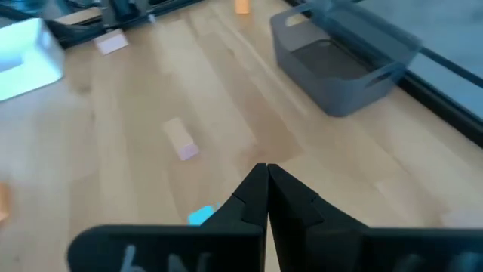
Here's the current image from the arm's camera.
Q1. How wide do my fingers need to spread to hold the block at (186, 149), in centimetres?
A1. It measures about 2.9 centimetres.

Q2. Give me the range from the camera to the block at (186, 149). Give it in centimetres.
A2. Somewhere near 35.1 centimetres.

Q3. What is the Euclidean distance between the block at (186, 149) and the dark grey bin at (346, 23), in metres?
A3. About 0.360 metres.

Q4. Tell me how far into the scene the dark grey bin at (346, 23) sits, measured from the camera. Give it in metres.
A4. Its depth is about 0.437 metres.

